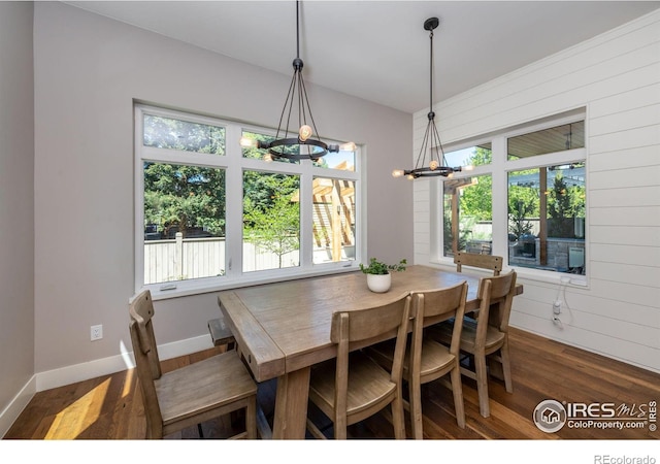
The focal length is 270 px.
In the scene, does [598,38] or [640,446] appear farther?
[598,38]

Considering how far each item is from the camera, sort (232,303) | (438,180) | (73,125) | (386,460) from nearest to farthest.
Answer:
(386,460) < (232,303) < (73,125) < (438,180)

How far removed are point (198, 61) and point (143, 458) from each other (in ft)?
10.1

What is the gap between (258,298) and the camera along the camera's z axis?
1922 millimetres

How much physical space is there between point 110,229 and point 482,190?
4.17m

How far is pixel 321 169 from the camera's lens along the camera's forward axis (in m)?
3.52

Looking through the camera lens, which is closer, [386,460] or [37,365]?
[386,460]

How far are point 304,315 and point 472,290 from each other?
1300 mm

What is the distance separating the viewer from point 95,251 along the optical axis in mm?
2229

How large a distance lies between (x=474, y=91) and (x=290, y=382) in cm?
394

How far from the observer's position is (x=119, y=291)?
2326mm

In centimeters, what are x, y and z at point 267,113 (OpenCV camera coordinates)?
(-70, -132, 303)

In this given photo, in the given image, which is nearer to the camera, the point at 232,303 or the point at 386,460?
the point at 386,460

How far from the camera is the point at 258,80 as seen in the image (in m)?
2.98

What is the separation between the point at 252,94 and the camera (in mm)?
2939

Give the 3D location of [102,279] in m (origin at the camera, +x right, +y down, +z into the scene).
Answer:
(-1.90, 0.40, 2.26)

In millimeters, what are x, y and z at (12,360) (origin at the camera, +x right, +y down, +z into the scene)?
(-2072, 839, 1766)

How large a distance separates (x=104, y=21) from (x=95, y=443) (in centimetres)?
302

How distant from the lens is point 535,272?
3.13 m

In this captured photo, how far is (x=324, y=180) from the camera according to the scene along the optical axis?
3.62 metres

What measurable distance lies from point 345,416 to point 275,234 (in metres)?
2.28

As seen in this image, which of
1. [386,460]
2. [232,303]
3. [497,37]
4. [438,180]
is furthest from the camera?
[438,180]

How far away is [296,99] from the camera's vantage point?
10.6 feet
